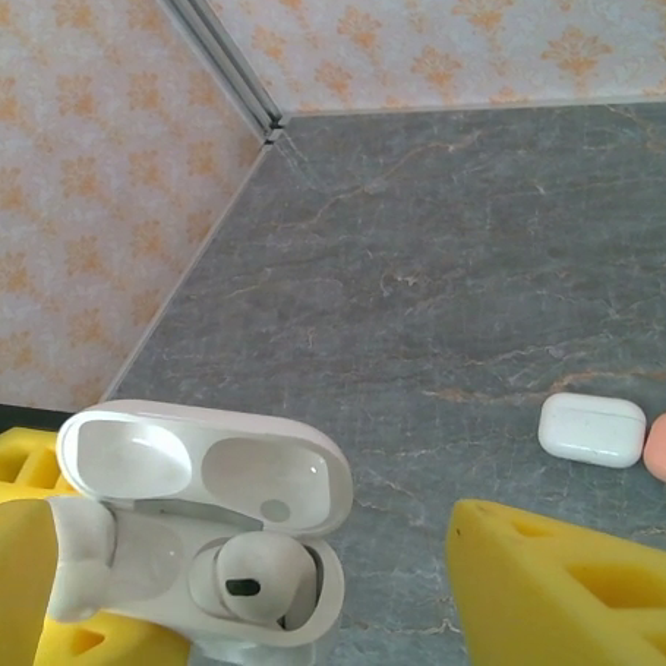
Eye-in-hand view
### What would it take, sideways and vertically, for the arm to point at the earbud @ (258,578)? Round it.
To face the earbud @ (258,578) head-on, the hand should translate 0 cm right and 2 cm down.

### the charging case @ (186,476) less than 5.8 cm from the end effector fingertips
yep

### The earbud @ (258,578) is how far from the camera? Round it.
The estimated depth of the earbud @ (258,578) from the camera is 11 cm.

